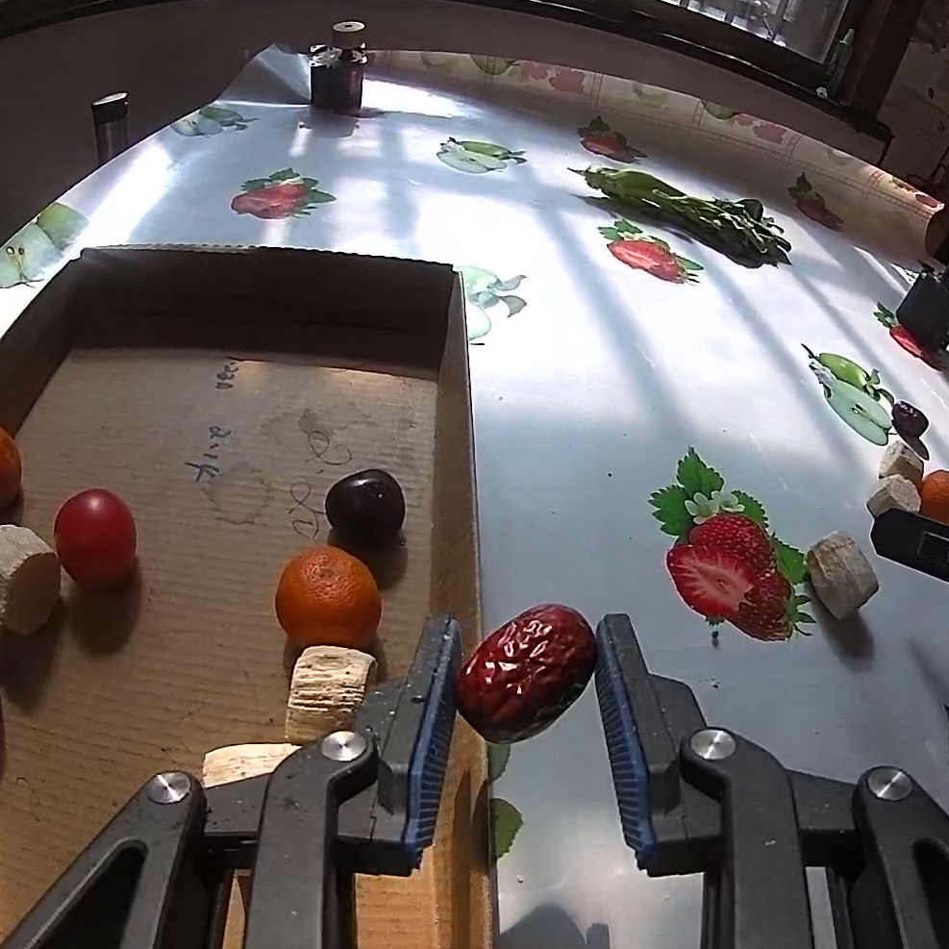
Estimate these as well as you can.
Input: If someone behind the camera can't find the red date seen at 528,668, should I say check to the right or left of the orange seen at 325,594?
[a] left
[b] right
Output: [b] right
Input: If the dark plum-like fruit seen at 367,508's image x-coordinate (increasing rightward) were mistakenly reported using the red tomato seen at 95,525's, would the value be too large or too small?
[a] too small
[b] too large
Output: [a] too small
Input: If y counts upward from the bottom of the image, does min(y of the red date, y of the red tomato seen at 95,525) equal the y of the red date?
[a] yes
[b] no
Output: [a] yes
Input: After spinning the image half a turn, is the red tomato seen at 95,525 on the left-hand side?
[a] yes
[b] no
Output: [b] no
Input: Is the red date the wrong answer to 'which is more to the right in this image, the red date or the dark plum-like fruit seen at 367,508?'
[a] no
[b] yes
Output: [a] no
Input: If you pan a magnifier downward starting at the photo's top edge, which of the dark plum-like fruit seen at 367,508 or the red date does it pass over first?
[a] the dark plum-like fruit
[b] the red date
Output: [a] the dark plum-like fruit
